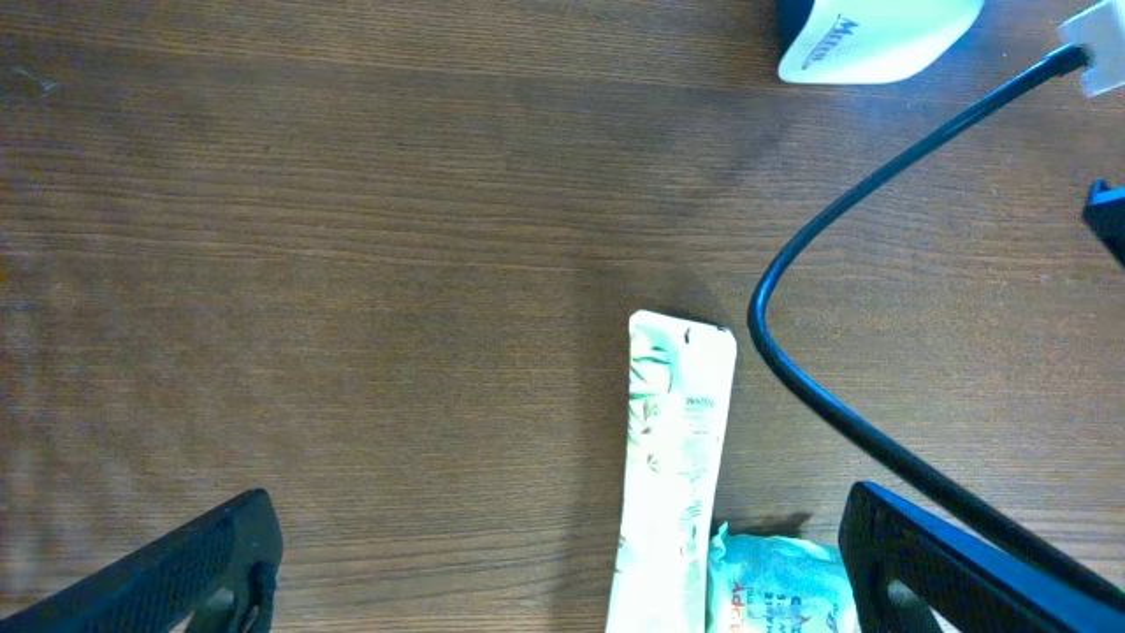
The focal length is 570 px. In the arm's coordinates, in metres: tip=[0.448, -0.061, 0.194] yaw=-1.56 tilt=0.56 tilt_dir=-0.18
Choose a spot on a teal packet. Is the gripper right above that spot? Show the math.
Teal packet: at (779, 588)
Going straight down, the gripper lands at: (517, 420)
Gap right in the image: about 0.127 m
Gap up in the image: about -0.079 m
Image right, in the arm's axes = (cos(yaw), sin(yaw)) = (cos(-1.56), sin(-1.56)) = (0.011, -1.000)
Image up, in the arm's axes = (-sin(yaw), cos(yaw)) = (1.000, 0.011)
Move = gap right * image right + gap up * image up = 0.127 * (0.011, -1.000) + (-0.079) * (1.000, 0.011) = (-0.078, -0.128) m
New position = tip + move = (0.448, -0.061) + (-0.078, -0.128) = (0.370, -0.189) m
Length of the move = sqrt((-0.078)^2 + (-0.128)^2) = 0.150 m
Lined up (within 0.02 m)? 0.150 >= 0.02, so no
